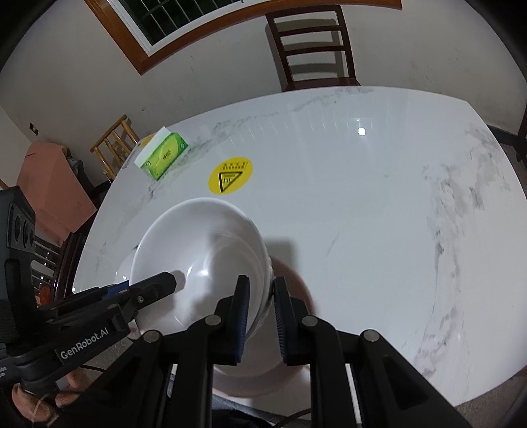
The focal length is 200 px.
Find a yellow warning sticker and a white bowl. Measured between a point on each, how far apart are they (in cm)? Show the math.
Yellow warning sticker: pixel (233, 173), depth ~ 39.2 cm
White bowl: pixel (204, 241), depth ~ 17.3 cm
Offset across the image ~ 12.2 cm
Depth offset = 39.2 - 17.3 = 21.9 cm
Total distance = sqrt(offset across the image**2 + depth offset**2) = sqrt(12.2**2 + 21.9**2) = 25.1 cm
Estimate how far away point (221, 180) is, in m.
0.39
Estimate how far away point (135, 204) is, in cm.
48.9
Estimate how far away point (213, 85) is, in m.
0.96
